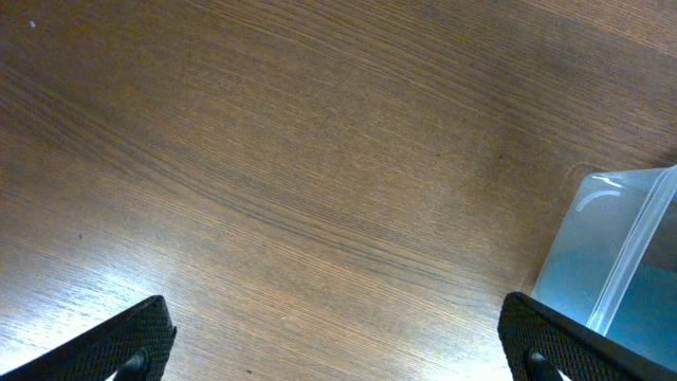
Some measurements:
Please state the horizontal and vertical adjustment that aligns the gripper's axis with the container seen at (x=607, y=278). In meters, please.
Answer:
0.16 meters to the right and 0.07 meters down
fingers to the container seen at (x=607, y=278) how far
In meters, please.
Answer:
0.20 meters
